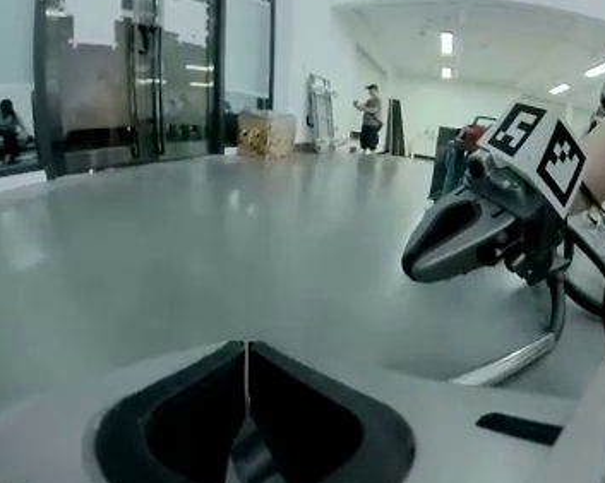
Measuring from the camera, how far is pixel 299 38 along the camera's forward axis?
271.9 centimetres

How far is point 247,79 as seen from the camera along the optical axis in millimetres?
2629

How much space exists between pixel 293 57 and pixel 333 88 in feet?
4.18

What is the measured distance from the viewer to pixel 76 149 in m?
1.30

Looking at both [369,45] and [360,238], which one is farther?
[369,45]

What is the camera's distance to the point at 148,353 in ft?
1.05

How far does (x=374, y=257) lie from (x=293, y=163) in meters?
1.80

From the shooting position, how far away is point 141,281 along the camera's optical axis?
47.1 centimetres

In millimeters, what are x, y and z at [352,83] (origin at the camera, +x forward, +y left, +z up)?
(4489, -1063, 2987)

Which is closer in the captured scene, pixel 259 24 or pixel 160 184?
pixel 160 184

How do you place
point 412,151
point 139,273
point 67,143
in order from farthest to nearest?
point 412,151 > point 67,143 > point 139,273

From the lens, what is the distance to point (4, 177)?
89.2 centimetres

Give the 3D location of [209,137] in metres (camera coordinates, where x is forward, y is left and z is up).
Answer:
(2.385, 0.922, 1.068)

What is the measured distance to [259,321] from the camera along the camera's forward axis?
43.5 centimetres

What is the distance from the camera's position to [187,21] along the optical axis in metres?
1.68

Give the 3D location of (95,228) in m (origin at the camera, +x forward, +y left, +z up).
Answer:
(0.664, 0.663, 0.029)

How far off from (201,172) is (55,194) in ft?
3.12

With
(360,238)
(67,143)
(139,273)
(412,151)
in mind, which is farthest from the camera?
(412,151)

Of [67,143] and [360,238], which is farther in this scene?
[67,143]

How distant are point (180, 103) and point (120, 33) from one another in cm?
79.9

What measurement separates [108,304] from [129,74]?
199.3 cm

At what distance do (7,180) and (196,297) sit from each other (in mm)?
1700

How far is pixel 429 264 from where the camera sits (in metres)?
0.23
